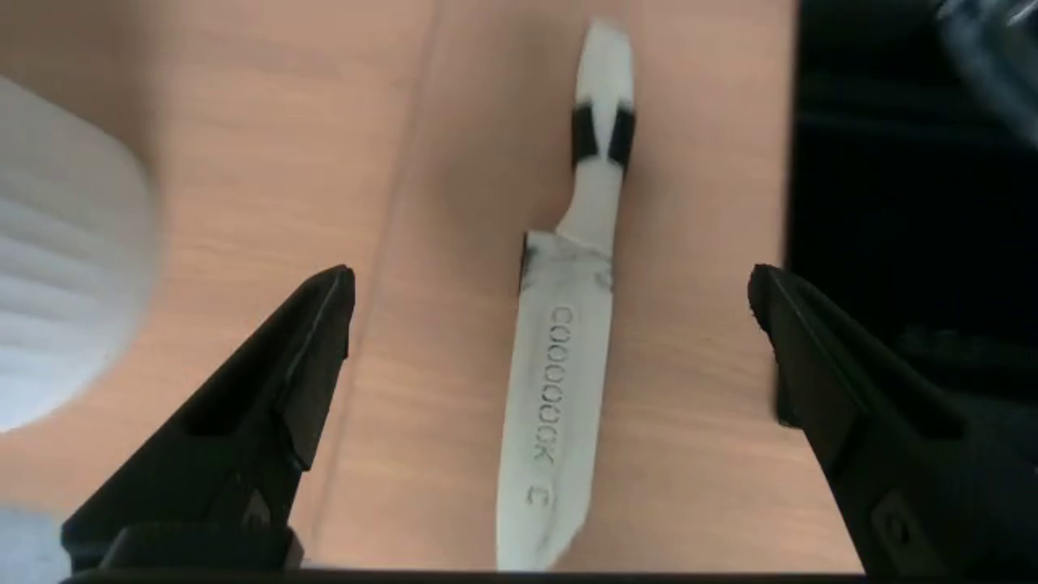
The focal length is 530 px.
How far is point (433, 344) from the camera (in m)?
0.230
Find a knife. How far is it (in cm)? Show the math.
Position in the image: (558, 404)
Edge pixels: (519, 292), (612, 303)
Size in pixels = sqrt((612 - 519)**2 + (303 - 292)**2) = 94 px
True size ~ 3.9 cm
Distance = focal length * true size / size in pixels = 530 * 3.9 / 94 = 22.0 cm
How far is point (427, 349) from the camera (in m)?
0.230
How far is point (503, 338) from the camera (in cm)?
22.9
